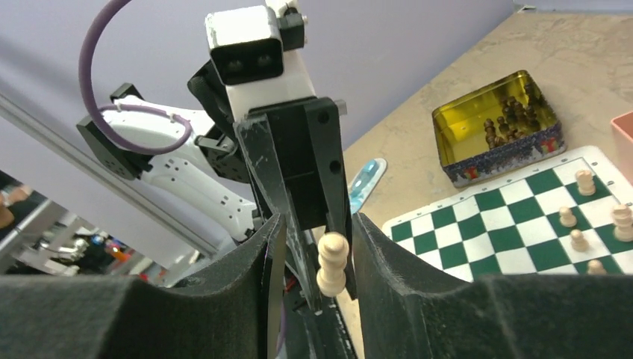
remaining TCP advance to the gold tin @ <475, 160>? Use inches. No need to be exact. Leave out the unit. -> 10
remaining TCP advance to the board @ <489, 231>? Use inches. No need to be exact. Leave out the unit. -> 6
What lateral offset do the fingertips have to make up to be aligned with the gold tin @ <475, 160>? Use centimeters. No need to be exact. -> 24 to the right
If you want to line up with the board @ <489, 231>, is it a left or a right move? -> right
